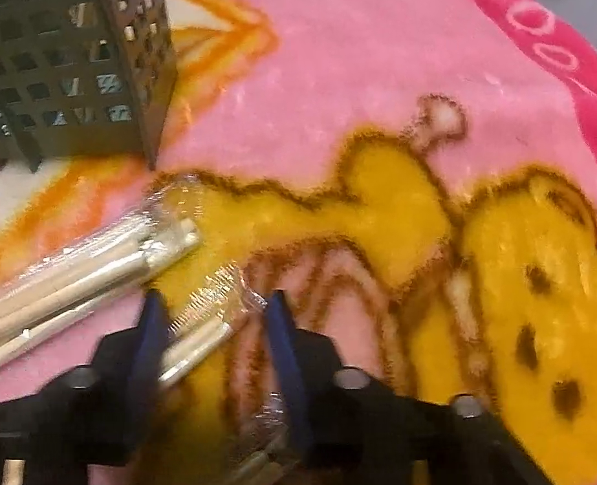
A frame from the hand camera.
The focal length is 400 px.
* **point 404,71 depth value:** 188 mm.
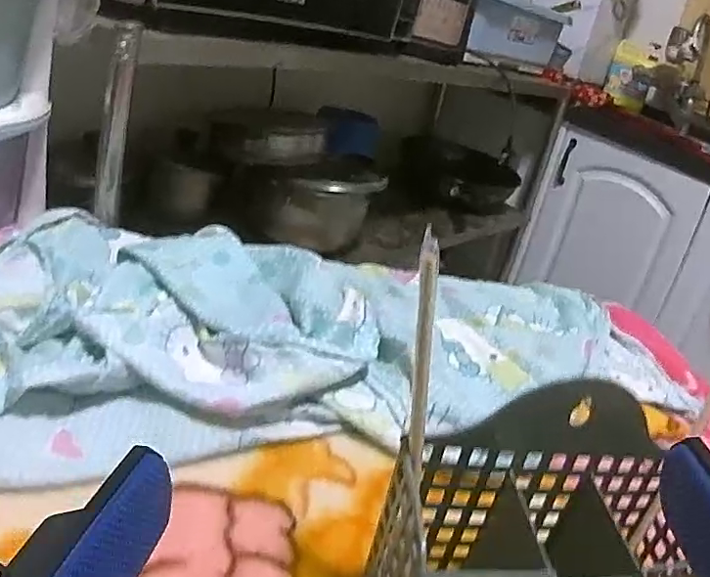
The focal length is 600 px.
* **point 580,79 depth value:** 1659 mm.
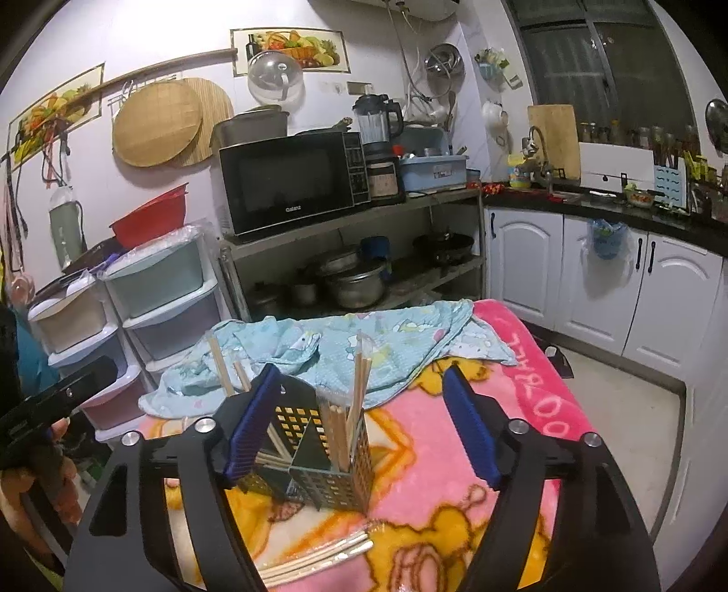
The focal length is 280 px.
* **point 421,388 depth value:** 435 mm.
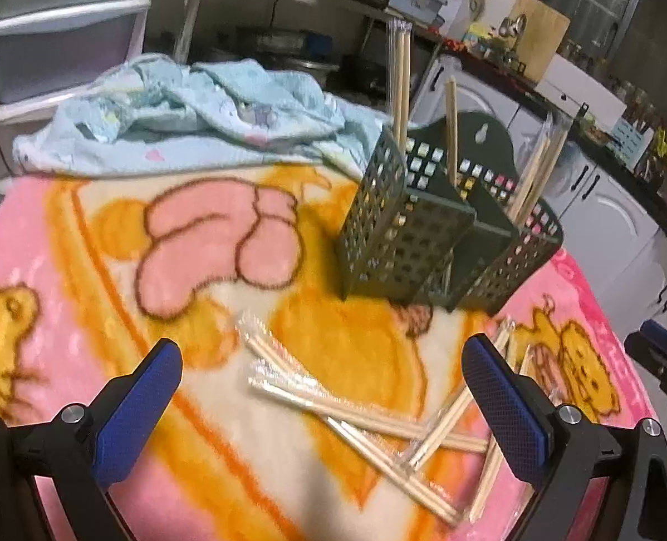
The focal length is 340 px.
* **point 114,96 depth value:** 326 mm.
